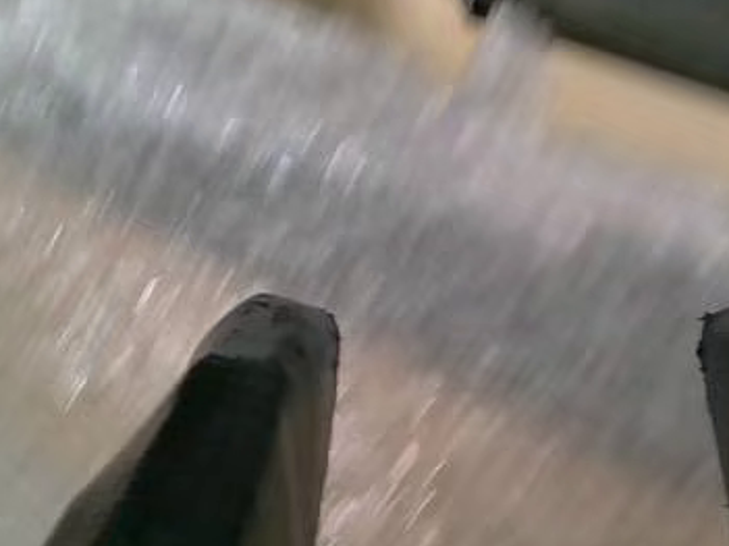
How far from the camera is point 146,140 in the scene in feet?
0.606

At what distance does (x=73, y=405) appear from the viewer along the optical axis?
186 mm

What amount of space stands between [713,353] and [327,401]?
47 millimetres

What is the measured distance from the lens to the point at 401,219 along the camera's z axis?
16.0cm

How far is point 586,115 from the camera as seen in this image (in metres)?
0.501

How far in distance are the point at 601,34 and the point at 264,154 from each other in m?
0.371

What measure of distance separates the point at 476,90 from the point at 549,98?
0.151ft

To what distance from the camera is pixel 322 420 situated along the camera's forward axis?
9.4cm

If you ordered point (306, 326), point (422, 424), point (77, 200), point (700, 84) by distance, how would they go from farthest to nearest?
point (700, 84) → point (77, 200) → point (422, 424) → point (306, 326)

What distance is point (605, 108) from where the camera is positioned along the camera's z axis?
49.5cm

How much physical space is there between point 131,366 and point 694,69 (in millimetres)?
397

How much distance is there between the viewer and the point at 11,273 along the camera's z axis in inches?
7.66

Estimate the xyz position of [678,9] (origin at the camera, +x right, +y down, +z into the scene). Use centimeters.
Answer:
(18.0, -15.1, 46.6)

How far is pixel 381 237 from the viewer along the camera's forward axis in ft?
0.527

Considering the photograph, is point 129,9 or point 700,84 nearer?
point 129,9

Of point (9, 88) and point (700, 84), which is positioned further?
point (700, 84)

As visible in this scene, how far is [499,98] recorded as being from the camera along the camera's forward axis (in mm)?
521

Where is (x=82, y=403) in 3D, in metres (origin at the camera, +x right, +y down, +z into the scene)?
(-0.059, 0.028, 0.185)

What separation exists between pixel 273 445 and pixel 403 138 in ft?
0.357

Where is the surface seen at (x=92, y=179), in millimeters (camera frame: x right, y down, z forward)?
(-57, -20, 186)

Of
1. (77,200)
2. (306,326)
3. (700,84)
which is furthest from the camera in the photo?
(700,84)

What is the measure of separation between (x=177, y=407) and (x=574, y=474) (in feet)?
0.292

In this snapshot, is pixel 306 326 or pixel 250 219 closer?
pixel 306 326
